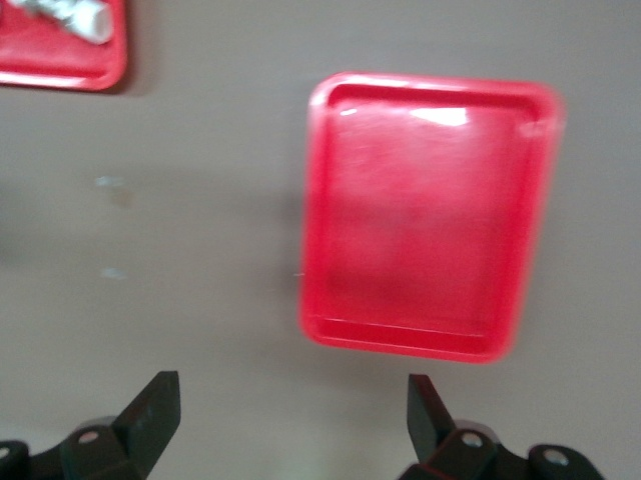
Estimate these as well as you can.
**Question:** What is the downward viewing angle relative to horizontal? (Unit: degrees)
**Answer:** Around 74 degrees.

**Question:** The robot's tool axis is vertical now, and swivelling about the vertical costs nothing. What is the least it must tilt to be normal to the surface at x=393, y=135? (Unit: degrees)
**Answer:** Around 1 degree.

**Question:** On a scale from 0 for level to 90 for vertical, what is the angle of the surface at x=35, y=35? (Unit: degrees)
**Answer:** Around 1 degree.

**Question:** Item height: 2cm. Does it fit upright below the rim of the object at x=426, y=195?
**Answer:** Yes.

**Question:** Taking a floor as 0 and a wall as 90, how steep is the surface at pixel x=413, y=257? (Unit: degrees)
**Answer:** Around 0 degrees.

